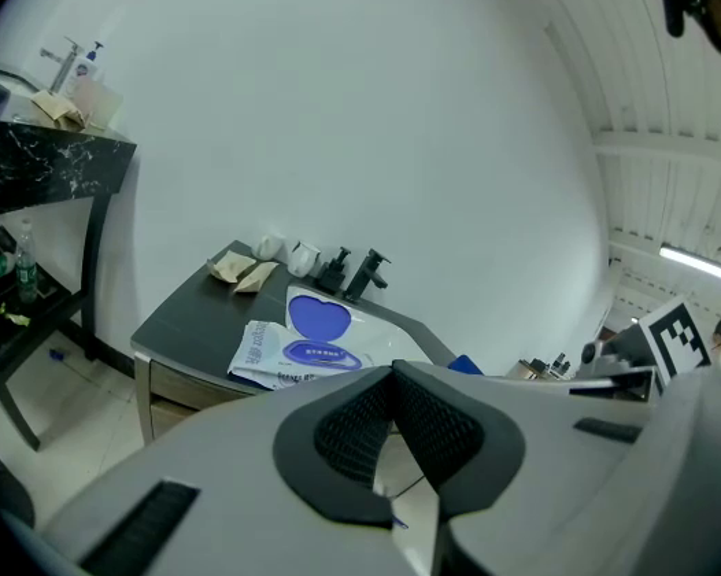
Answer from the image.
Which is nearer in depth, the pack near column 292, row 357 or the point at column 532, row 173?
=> Pretty sure it's the pack near column 292, row 357.
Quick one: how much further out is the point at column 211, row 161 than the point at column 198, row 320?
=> By about 19.6 cm.
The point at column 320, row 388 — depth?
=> The camera is 8.7 cm from the point at column 320, row 388.
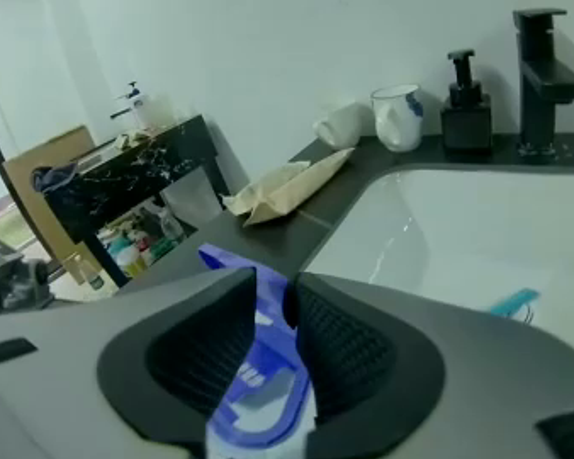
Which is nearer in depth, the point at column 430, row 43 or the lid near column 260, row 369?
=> Pretty sure it's the lid near column 260, row 369.
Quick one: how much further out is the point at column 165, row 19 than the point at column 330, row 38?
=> By about 19.5 cm.
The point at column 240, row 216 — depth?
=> The camera is 36.6 cm from the point at column 240, row 216.
